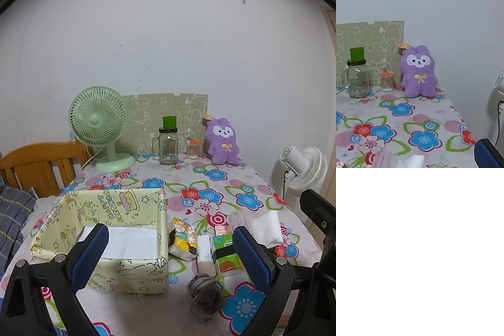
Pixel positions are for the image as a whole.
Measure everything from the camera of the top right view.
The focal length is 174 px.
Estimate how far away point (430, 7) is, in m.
0.667
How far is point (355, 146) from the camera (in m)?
0.384
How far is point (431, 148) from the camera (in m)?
0.376
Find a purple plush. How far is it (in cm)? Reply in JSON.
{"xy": [419, 72], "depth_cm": 63.8}
